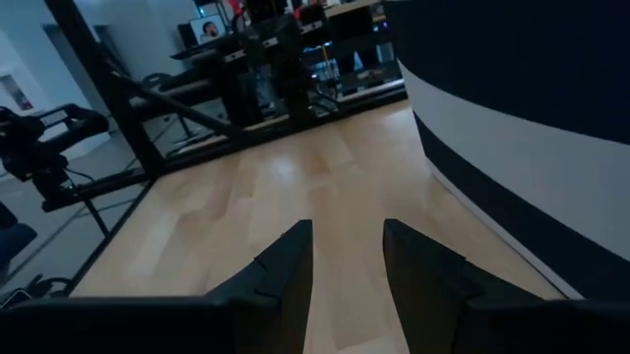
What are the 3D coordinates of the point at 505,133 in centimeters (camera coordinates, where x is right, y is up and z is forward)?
(11.2, 2.8, 18.9)

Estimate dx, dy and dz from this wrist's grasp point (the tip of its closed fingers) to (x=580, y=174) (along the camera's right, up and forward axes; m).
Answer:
(0.112, 0.021, 0.038)

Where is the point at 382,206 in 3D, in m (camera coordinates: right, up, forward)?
(0.080, -0.034, 0.399)

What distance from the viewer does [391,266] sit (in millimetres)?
97

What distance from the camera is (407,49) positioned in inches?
11.03

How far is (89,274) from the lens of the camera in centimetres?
45.3

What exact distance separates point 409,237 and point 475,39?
0.143 m

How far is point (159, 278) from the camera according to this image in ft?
1.304

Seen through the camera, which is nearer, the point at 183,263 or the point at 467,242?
the point at 467,242

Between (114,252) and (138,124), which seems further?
(138,124)

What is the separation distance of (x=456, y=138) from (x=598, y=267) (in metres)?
0.130

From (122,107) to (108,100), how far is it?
0.027 metres

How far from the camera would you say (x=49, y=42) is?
3.840 meters

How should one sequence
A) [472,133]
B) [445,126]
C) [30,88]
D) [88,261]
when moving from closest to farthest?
[472,133] → [445,126] → [88,261] → [30,88]

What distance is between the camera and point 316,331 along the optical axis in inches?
10.57

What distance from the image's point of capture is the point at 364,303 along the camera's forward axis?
280 mm

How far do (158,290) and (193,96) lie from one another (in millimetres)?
838

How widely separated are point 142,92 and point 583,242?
75.5cm

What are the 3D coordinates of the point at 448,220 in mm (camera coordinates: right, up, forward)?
(141, -45, 345)

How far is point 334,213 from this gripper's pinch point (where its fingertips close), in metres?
0.307

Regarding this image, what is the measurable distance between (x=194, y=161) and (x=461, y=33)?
68.2 cm

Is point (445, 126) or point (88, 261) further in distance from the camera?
point (88, 261)

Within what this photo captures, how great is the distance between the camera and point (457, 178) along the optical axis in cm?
31.8

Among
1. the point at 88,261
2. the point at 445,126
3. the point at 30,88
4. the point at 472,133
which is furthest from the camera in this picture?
the point at 30,88

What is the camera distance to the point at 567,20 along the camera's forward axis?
12.0 centimetres

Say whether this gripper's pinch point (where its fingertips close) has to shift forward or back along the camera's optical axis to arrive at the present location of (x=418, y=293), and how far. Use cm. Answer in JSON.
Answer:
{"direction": "back", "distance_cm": 3.2}

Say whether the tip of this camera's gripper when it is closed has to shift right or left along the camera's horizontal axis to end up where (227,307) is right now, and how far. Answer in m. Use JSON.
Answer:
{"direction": "left", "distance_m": 0.020}
